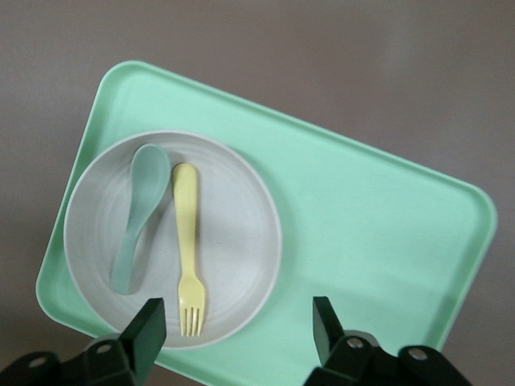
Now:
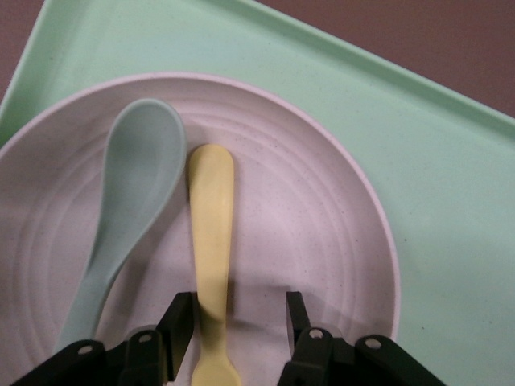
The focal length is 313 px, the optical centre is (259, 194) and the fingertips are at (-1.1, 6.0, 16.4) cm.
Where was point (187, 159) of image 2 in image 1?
[172, 172]
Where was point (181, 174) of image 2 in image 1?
[168, 183]
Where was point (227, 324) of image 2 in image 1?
[195, 256]
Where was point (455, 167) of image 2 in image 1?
[324, 166]
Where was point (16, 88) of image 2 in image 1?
[85, 140]
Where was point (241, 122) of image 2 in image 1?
[200, 151]
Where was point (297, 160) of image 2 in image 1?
[231, 169]
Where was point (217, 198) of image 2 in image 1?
[188, 191]
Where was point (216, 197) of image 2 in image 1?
[187, 191]
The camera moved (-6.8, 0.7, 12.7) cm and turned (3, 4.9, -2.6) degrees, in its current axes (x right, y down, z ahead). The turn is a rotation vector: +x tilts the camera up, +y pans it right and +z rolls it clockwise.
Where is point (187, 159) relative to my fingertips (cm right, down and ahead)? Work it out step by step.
Same point in image 1: (172, 172)
Lens distortion: too large to triangulate
Depth: about 14.9 cm
Right of the camera = (x - centre x) * depth / focal length = (187 - 259) * 14.9 / 313 = -3.4 cm
Down from the camera = (y - centre y) * depth / focal length = (159 - 194) * 14.9 / 313 = -1.7 cm
Offset = (right, down, depth) - fingertips = (-3.4, -1.7, 14.9) - (-1.1, 6.0, 16.4) = (-2.3, -7.7, -1.5) cm
Would closing now pinch that exact spot? no
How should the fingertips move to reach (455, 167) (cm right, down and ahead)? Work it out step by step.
Same point in image 1: (324, 166)
Lens distortion: small
Corrected for the turn = (324, 166) rotated by (-3, -4.9, 2.6) degrees = (297, 185)
Disparity in x = 297 - 455 = -158 px
Pixels from centre = 297 - 259 = 38 px
Depth = (focal length * move right - pixels from centre * move ahead) / disparity = (313 * (-6.8) - 38 * 12.7) / (-158) = (-2128.4 - 482.6) / (-158) = -2611 / (-158) = 16.5 cm
Right of the camera = (x - centre x) * depth / focal length = (455 - 259) * 16.5 / 313 = 10.3 cm
Down from the camera = (y - centre y) * depth / focal length = (167 - 194) * 16.5 / 313 = -1.4 cm
Offset = (right, down, depth) - fingertips = (10.3, -1.4, 16.5) - (-1.1, 6.0, 16.4) = (11.4, -7.4, 0.1) cm
Would closing now pinch that exact spot? no
